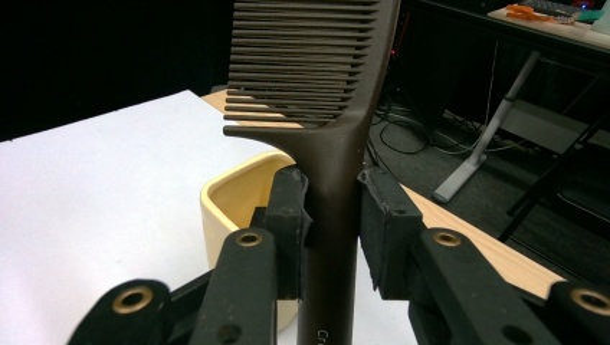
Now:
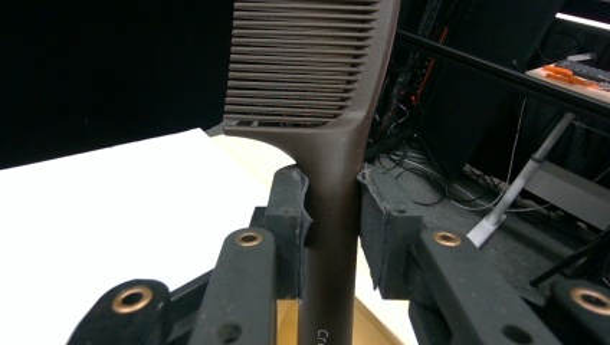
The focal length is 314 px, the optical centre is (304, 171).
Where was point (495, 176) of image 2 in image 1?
[476, 120]
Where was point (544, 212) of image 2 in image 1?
[522, 149]
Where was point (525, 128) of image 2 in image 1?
[500, 70]
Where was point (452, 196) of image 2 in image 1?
[435, 143]
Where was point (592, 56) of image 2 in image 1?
out of view
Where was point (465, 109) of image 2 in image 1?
[441, 58]
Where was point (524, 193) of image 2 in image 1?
[501, 132]
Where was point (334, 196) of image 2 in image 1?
moved
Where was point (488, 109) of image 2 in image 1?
[462, 55]
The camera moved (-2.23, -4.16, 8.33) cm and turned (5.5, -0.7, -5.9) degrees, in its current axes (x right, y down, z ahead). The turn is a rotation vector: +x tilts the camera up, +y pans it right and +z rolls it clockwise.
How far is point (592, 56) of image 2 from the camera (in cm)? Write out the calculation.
Same point in image 1: out of view, so can't triangulate
Depth ≈ 114.6 cm
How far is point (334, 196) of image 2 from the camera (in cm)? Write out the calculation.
Same point in image 1: it moved, so can't triangulate
Depth ≈ 9.2 cm
